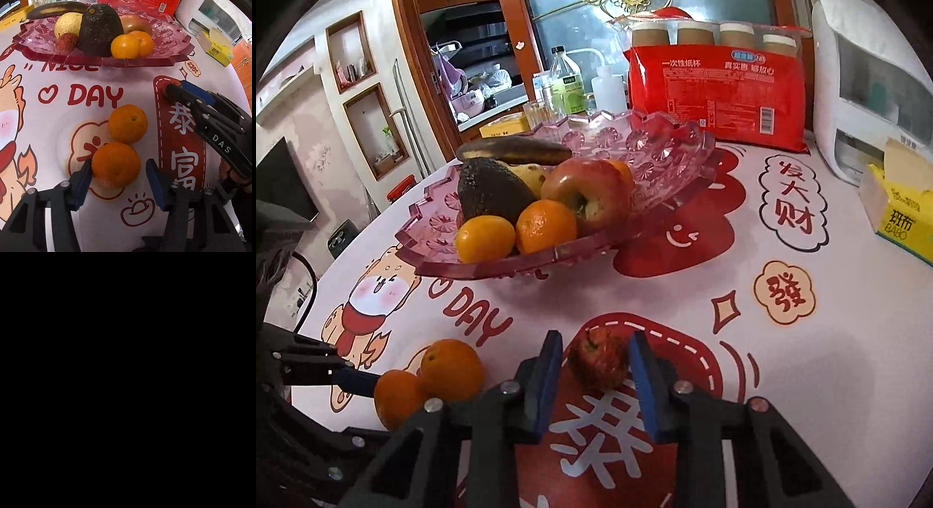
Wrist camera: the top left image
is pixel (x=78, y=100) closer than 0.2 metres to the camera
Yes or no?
yes
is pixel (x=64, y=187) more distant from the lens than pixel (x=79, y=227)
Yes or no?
no
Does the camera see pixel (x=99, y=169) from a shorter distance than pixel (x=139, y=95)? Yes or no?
yes
